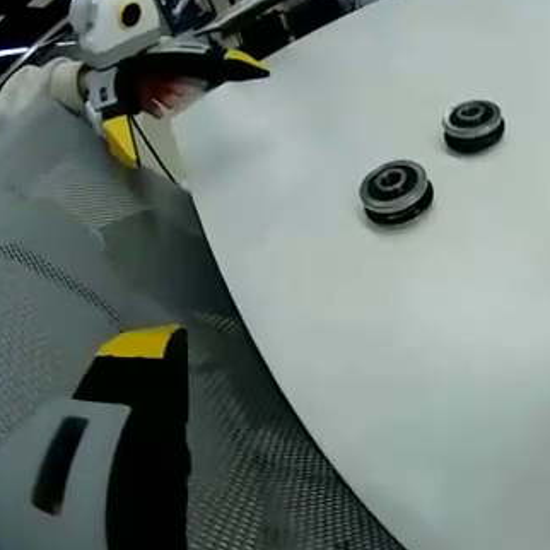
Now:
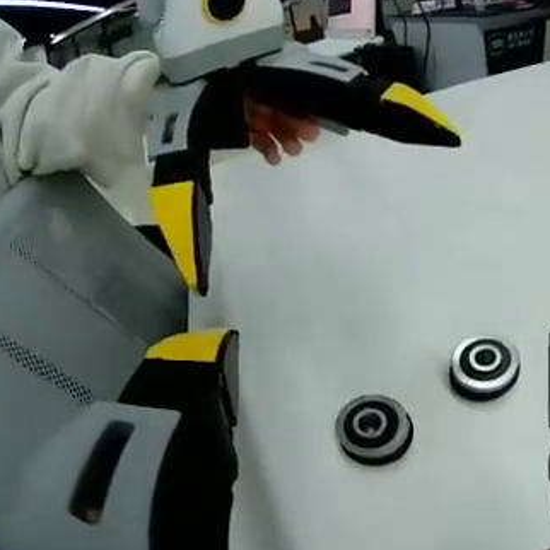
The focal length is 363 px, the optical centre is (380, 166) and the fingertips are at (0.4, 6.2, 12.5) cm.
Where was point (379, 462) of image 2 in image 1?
[405, 217]
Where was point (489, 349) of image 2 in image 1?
[473, 107]
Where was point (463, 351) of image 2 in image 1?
[451, 112]
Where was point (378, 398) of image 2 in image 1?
[393, 164]
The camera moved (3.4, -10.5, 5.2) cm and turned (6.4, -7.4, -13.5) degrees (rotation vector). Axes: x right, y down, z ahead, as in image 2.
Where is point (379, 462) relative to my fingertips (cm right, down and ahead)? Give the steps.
Same point in image 1: (405, 217)
Lens distortion: too large to triangulate
Depth by eye ≈ 15.2 cm
Right of the camera ≈ -0.1 cm
Down from the camera ≈ 16.5 cm
Offset = (right, down, depth) − fingertips = (-0.1, 16.5, 15.2) − (0.4, 6.2, 12.5) = (-0.5, 10.3, 2.7) cm
If I closed now, would that point be between the fingertips? no
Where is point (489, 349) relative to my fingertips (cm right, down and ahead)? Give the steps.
Same point in image 1: (473, 107)
Lens distortion: too large to triangulate
Depth by eye ≈ 19.3 cm
Right of the camera ≈ 6.6 cm
Down from the camera ≈ 11.1 cm
Offset = (right, down, depth) − fingertips = (6.6, 11.1, 19.3) − (0.4, 6.2, 12.5) = (6.2, 4.9, 6.8) cm
If I closed now, would that point be between the fingertips? no
